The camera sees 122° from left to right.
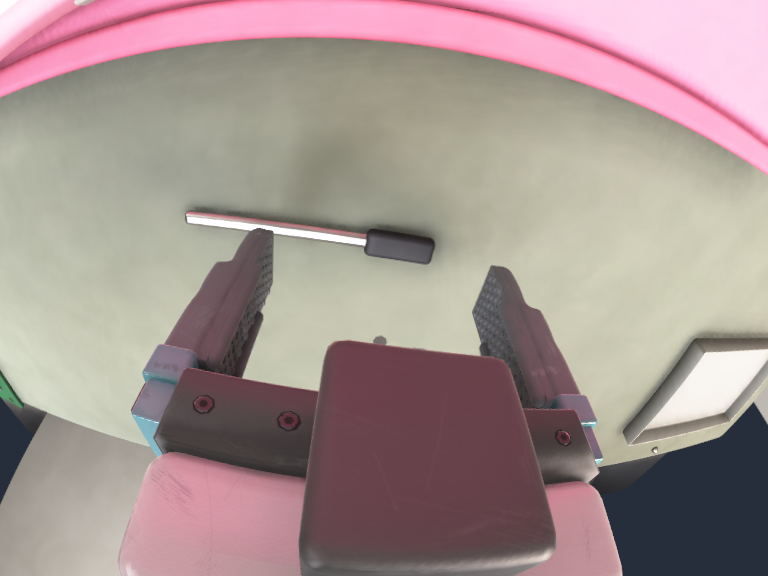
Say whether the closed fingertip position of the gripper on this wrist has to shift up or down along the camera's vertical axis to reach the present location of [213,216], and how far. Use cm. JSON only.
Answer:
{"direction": "up", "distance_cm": 3.0}

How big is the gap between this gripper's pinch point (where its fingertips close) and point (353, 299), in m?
0.051

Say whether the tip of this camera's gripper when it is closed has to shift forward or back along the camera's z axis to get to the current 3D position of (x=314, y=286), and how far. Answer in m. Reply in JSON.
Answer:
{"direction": "forward", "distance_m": 0.041}

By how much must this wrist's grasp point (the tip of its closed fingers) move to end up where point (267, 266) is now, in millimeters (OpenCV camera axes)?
(-45, -2, -17)

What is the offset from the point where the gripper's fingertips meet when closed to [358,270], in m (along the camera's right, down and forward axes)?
(-0.012, -0.003, 0.035)

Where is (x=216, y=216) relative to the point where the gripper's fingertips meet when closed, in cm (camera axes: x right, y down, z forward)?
(-8.4, -3.0, 1.0)

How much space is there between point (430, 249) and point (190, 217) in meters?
0.125

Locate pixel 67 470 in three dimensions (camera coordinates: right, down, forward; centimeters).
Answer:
(-177.3, 102.2, 127.7)

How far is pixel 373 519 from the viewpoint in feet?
0.110

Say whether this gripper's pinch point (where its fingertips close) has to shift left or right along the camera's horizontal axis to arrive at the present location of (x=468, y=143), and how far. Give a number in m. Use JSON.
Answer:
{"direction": "right", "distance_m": 0.041}

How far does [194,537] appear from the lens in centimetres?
4.1

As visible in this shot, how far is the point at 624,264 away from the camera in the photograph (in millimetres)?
191

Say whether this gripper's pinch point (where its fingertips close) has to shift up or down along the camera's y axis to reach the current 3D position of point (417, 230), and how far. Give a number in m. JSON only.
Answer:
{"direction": "up", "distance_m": 0.023}

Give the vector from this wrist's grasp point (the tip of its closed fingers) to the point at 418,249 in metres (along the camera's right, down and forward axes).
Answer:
(0.019, -0.013, 0.019)

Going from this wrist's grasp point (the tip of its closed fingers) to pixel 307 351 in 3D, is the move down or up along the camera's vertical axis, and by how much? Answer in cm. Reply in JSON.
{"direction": "down", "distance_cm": 4.8}

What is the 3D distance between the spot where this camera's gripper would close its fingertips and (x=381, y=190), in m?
0.041

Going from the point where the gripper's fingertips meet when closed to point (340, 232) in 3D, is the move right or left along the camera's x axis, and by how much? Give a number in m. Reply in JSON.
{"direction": "left", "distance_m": 0.020}

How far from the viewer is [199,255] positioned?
0.186m
